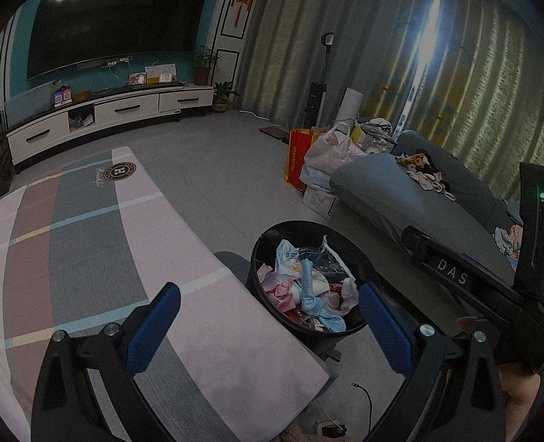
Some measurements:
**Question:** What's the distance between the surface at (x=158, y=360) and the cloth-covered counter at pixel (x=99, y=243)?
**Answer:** 201 mm

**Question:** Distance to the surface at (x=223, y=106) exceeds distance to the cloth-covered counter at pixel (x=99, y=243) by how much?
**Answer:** 1954 mm

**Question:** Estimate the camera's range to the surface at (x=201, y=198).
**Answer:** 1038 mm

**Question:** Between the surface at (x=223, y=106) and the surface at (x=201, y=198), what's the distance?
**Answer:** 1689 mm

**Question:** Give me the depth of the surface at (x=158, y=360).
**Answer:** 175 mm

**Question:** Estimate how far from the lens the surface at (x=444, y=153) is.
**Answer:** 1020 mm

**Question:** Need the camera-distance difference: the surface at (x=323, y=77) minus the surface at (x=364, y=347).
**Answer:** 951 mm

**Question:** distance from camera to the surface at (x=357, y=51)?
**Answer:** 1364 mm

